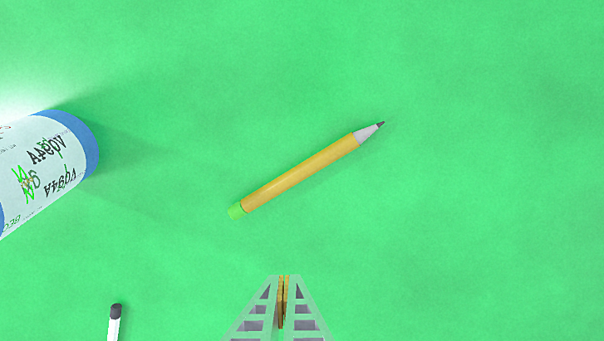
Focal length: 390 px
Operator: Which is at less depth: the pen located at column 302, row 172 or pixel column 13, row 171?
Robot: pixel column 13, row 171
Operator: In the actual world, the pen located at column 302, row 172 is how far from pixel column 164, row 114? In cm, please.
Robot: 9.0
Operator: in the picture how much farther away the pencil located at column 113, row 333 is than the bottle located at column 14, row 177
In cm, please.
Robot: 11.6
